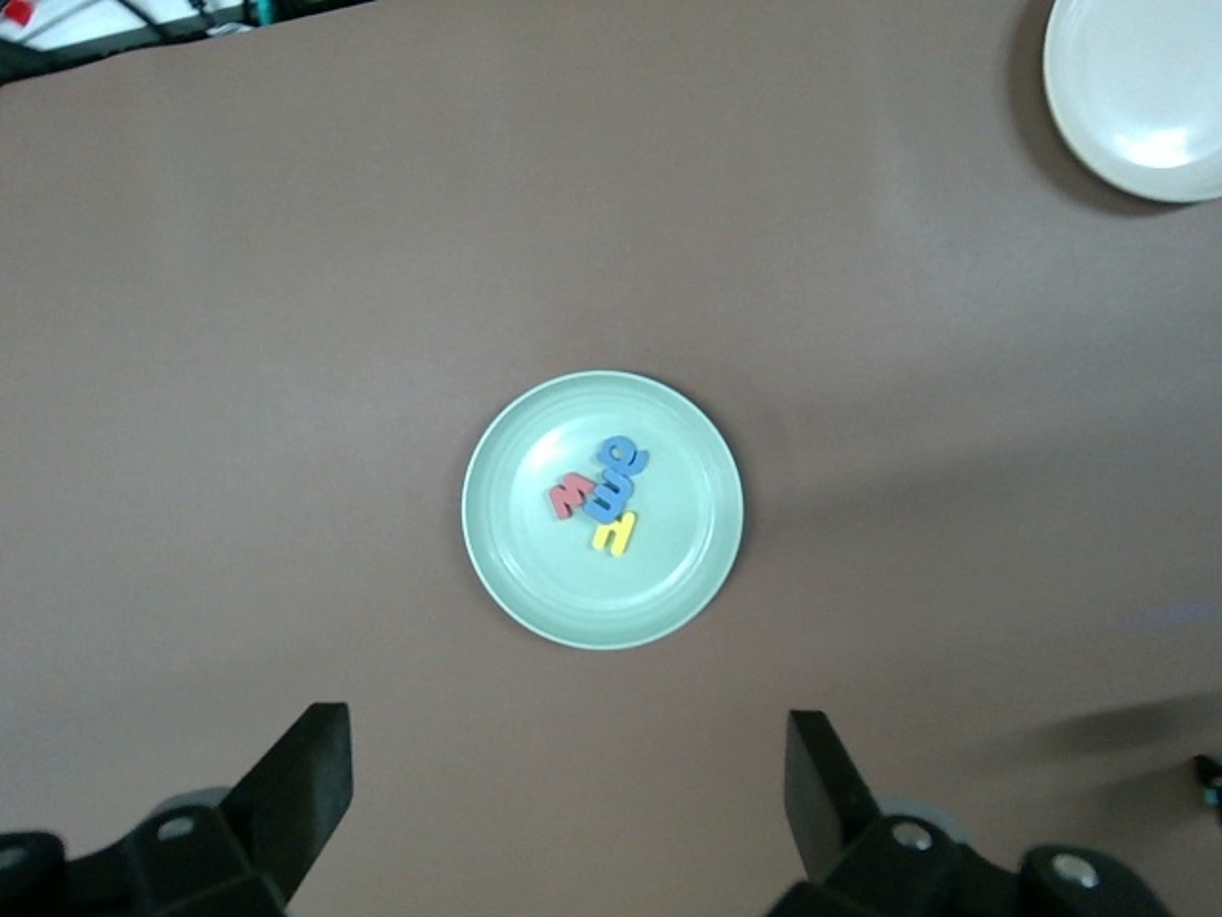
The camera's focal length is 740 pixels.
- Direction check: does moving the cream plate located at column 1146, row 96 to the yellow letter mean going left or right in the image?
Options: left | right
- left
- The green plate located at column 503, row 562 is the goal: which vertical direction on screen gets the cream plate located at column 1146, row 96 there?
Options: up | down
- down
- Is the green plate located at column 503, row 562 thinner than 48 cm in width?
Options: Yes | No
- Yes
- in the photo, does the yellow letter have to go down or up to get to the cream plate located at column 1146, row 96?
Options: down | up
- up
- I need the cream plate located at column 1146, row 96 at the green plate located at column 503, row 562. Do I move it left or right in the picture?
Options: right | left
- left
